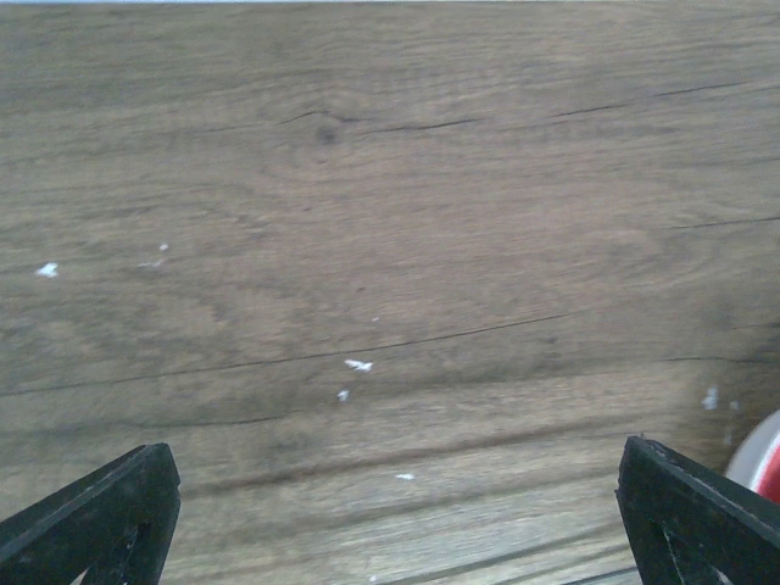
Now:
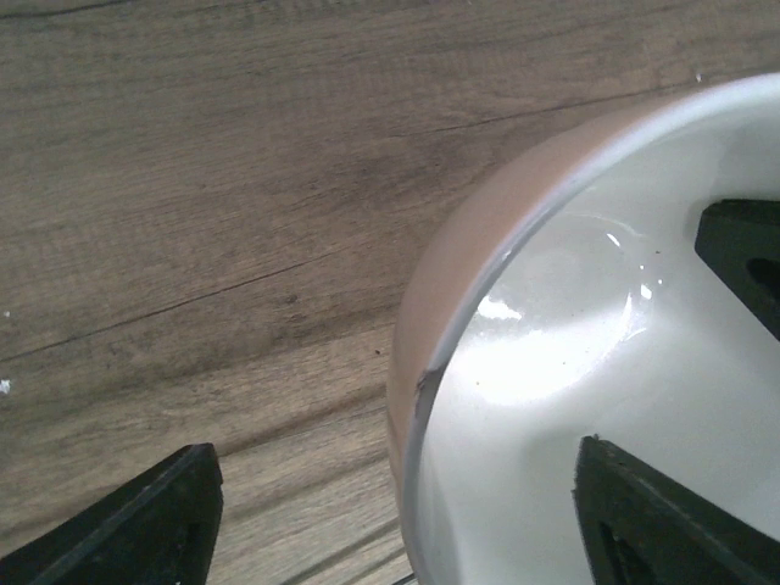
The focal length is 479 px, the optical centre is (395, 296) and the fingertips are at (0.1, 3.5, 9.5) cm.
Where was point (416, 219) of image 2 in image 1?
[648, 294]
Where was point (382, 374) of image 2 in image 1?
[608, 409]
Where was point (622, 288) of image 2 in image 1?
out of view
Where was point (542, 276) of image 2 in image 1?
out of view
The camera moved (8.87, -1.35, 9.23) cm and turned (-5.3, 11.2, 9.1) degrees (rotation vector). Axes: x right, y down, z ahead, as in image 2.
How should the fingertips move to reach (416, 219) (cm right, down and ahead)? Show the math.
In image 1: (648, 294)
Lens distortion: small
With the camera's turn undone = (648, 294) rotated by (5.3, -11.2, -9.1) degrees = (533, 221)
Disparity in x = 533 − 416 = 117 px
Pixels from centre = 533 − 395 = 138 px
Depth = (focal length × move right − pixels from centre × move ahead) / disparity = (479 × 8.87 − 138 × 9.23) / 117 = (4248.73 − 1273.74) / 117 = 2974.99 / 117 = 25.4 cm
Right of the camera = (x − centre x) × depth / focal length = (416 − 395) × 25.4 / 479 = 1.1 cm
Down from the camera = (y − centre y) × depth / focal length = (219 − 296) × 25.4 / 479 = -4.1 cm
Offset = (right, down, depth) − fingertips = (1.1, -4.1, 25.4) − (0.1, 3.5, 9.5) = (1.0, -7.6, 15.9) cm
Would closing now pinch that exact spot? no
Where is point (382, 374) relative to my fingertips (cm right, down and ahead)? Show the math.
In image 1: (608, 409)
Lens distortion: small
With the camera's turn undone = (608, 409) rotated by (5.3, -11.2, -9.1) degrees = (512, 332)
Disparity in x = 512 − 382 = 130 px
Pixels from centre = 512 − 395 = 117 px
Depth = (focal length × move right − pixels from centre × move ahead) / disparity = (479 × 8.87 − 117 × 9.23) / 130 = (4248.73 − 1079.91) / 130 = 3168.82 / 130 = 24.4 cm
Right of the camera = (x − centre x) × depth / focal length = (382 − 395) × 24.4 / 479 = -0.7 cm
Down from the camera = (y − centre y) × depth / focal length = (374 − 296) × 24.4 / 479 = 4.0 cm
Offset = (right, down, depth) − fingertips = (-0.7, 4.0, 24.4) − (0.1, 3.5, 9.5) = (-0.8, 0.5, 14.9) cm
Would closing now pinch that exact spot? no
